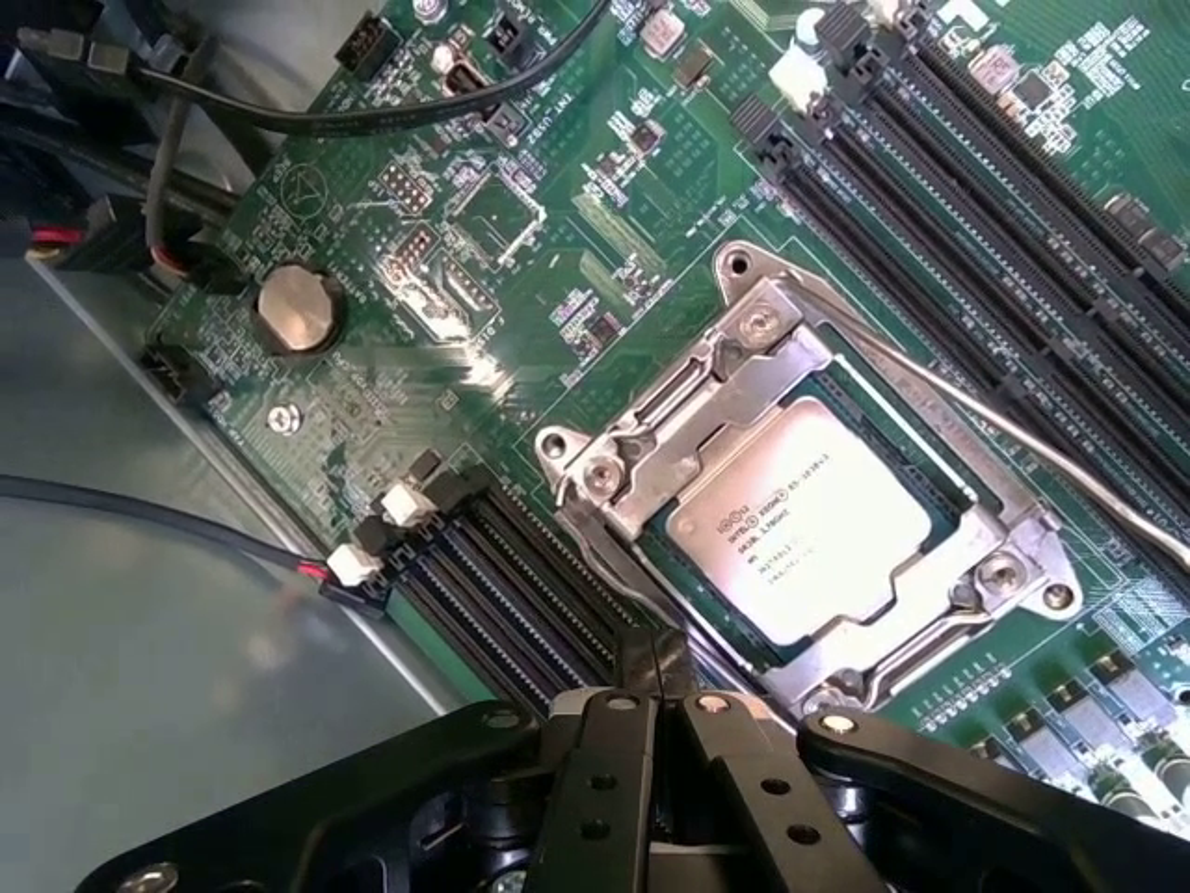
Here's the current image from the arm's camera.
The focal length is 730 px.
Query: Which half of a mirrored copy of this photo contains the cpu, right or left?
Result: Left.
Query: For someone behind the camera facing the same way, is the cpu on their right-hand side?
Result: Yes.
